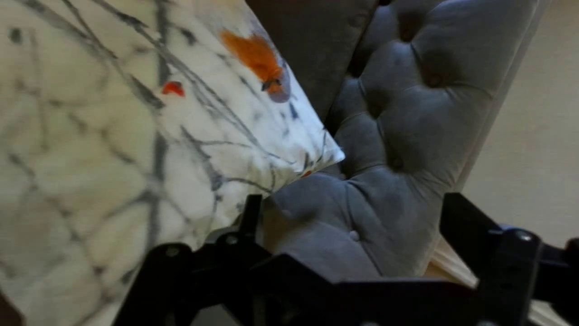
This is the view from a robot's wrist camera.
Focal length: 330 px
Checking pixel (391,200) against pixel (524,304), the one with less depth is pixel (524,304).
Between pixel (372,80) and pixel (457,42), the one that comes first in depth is pixel (457,42).
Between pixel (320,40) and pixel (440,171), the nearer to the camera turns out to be pixel (440,171).
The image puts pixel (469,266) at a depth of 13.5 cm.
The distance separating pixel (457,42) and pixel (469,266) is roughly 56.9 cm.
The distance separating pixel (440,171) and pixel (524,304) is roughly 54.9 cm.
